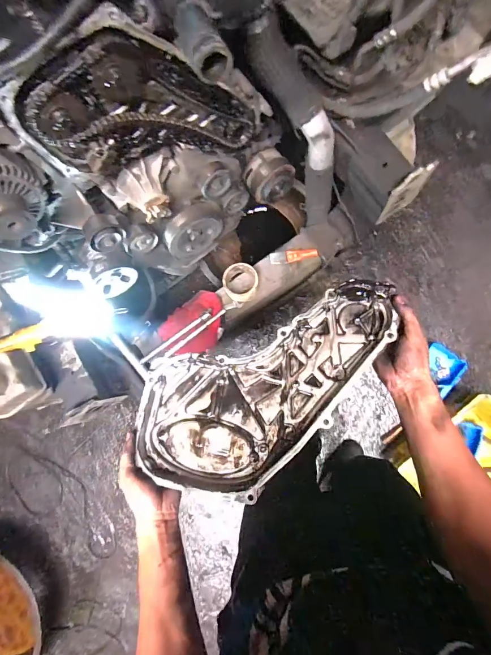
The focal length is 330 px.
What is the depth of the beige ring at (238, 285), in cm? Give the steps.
Opposite edges: (240, 262), (240, 304)
Physical size across the line of sight ≈ 10.9 cm
Size in the image = 304 − 262 = 42 px
Distance = focal length × physical size ÷ size in the image = 330 × 10.9 ÷ 42 = 85.6 cm
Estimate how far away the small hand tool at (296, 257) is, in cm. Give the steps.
Opposite edges: (269, 260), (318, 252)
Physical size across the line of sight ≈ 13.2 cm
Size in the image = √((318 − 269)² + (260 − 252)²) = 50 px
Distance = focal length × physical size ÷ size in the image = 330 × 13.2 ÷ 50 = 87.1 cm
